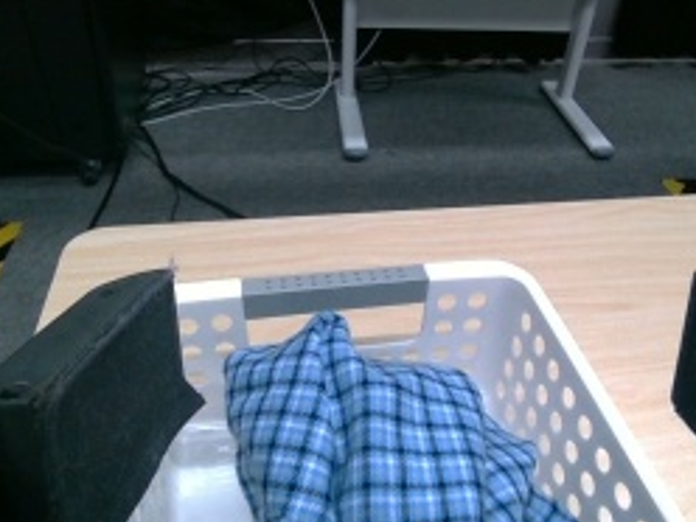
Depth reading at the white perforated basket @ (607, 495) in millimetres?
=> 206 mm
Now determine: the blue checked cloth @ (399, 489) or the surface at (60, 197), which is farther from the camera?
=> The surface at (60, 197)
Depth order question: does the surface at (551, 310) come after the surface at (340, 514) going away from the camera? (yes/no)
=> Yes
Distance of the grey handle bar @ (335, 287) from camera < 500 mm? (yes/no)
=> Yes
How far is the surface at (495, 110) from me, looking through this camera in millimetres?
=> 2052 mm
